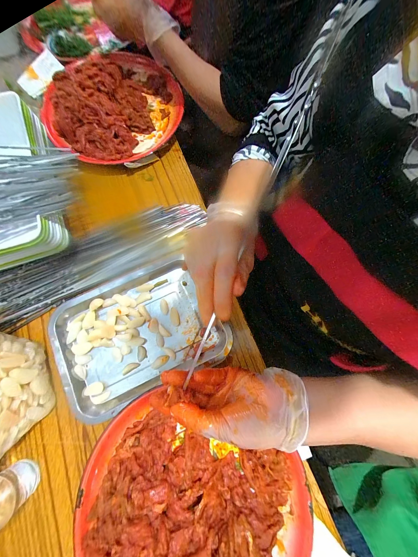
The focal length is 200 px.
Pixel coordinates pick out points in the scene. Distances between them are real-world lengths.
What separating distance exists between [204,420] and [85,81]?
573 mm

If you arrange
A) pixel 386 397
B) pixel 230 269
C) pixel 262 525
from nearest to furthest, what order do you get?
pixel 230 269
pixel 386 397
pixel 262 525

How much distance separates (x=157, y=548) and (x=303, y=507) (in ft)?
0.59

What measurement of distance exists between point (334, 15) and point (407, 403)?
39.7cm

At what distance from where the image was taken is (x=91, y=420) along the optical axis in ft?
0.92

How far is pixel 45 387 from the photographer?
0.29 meters

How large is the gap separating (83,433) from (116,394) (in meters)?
0.07

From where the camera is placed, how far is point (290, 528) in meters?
0.26

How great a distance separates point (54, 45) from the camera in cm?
47.2

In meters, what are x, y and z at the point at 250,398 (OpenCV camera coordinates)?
(0.042, 0.120, 0.202)

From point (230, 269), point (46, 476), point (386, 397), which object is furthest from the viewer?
point (46, 476)

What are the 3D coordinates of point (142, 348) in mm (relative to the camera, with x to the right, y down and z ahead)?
(-106, 112, 322)

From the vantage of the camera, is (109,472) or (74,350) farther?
(74,350)

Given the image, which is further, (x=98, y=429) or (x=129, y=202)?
(x=129, y=202)

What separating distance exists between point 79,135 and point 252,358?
1.710 ft

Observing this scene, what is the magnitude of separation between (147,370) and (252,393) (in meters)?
0.18

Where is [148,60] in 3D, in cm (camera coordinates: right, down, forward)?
(-13.3, -47.9, 44.1)

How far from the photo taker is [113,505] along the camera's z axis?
0.24 m

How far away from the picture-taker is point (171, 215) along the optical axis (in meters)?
0.39

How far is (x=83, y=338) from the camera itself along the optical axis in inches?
12.40

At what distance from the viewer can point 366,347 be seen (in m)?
0.32

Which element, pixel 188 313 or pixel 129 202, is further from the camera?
pixel 129 202

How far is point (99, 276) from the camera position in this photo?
35.5 cm
